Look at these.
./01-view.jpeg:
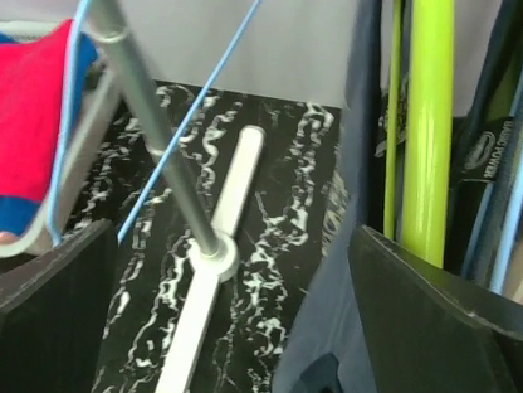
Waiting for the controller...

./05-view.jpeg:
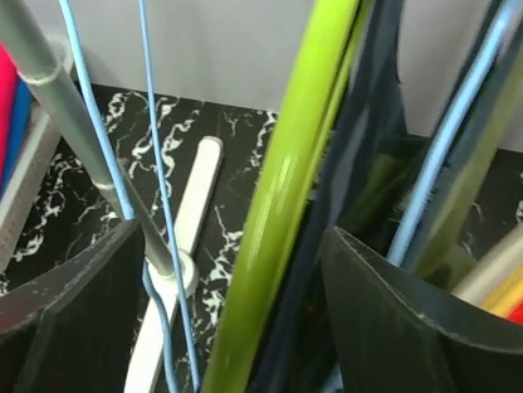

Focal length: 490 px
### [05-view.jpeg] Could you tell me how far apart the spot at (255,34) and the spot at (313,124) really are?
17.9 in

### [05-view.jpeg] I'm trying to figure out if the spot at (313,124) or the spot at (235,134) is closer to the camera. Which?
The spot at (313,124)

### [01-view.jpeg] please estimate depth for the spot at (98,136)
26.6 in

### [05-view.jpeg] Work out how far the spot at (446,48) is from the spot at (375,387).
19.3 in

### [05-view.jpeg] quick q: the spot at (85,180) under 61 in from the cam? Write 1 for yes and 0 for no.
1

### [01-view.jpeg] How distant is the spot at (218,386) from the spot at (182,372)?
1.6 in

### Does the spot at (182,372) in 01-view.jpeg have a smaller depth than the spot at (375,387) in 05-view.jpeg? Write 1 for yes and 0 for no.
0

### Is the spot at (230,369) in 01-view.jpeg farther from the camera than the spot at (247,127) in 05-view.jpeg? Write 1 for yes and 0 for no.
0

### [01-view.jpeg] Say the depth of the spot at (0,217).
21.1 in

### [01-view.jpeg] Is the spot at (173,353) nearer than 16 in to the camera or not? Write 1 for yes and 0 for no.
0

